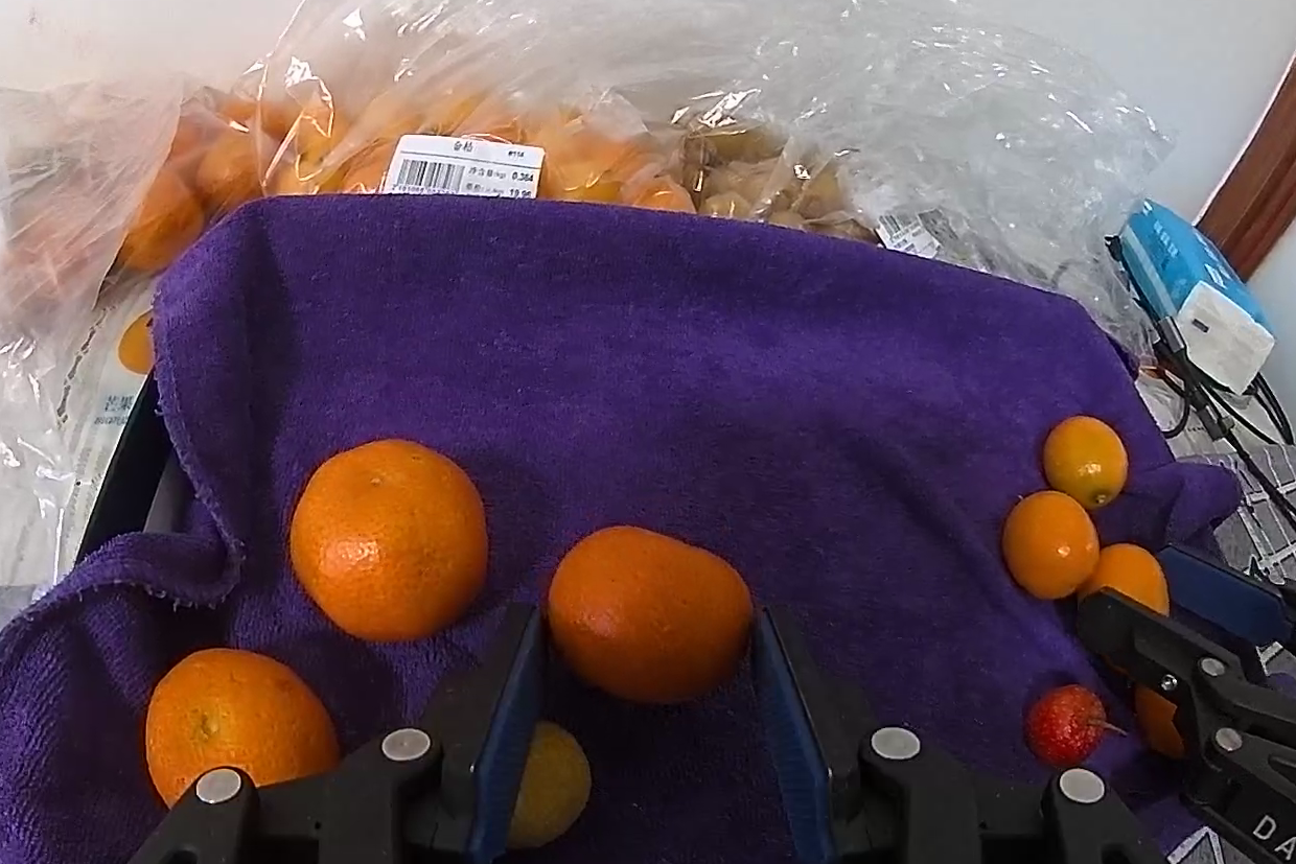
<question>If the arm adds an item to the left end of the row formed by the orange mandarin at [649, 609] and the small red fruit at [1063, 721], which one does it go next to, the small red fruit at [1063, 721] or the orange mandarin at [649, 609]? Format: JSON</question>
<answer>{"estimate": "the orange mandarin"}</answer>
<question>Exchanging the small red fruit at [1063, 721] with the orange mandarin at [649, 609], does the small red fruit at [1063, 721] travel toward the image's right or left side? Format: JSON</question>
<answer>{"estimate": "left"}</answer>
